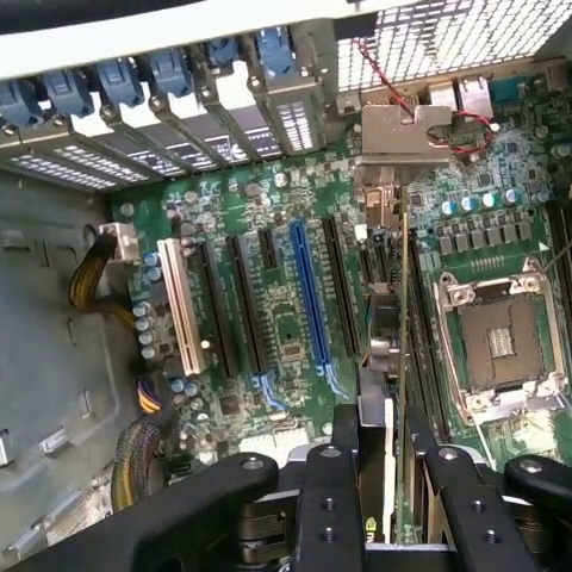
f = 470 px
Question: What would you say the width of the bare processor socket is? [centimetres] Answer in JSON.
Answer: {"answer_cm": 7.6}

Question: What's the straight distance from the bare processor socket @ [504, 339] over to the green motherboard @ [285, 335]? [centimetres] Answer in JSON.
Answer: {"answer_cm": 14.3}

